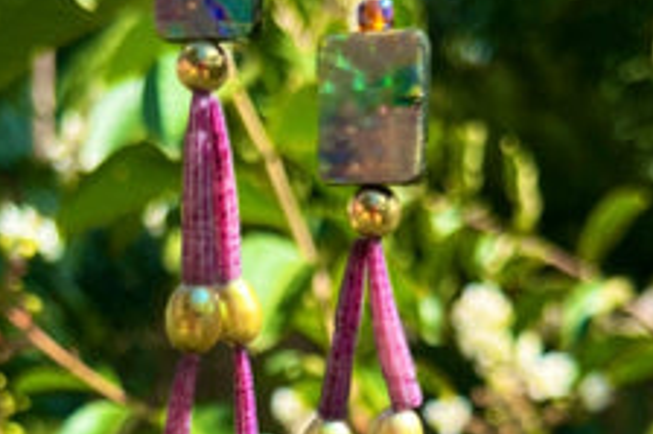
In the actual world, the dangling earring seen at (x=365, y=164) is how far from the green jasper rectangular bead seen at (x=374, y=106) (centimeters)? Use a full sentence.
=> The vector from the dangling earring seen at (x=365, y=164) to the green jasper rectangular bead seen at (x=374, y=106) has a length of 0.5 centimeters.
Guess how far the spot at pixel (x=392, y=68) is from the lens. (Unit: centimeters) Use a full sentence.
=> Relative to the camera, the spot at pixel (x=392, y=68) sits at a depth of 21.5 centimeters.
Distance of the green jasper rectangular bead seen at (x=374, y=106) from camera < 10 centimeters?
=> no
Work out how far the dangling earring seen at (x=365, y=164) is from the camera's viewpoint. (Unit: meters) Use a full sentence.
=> In camera coordinates, the dangling earring seen at (x=365, y=164) has a depth of 0.216 meters.
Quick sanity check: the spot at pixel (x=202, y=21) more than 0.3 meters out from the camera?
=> no
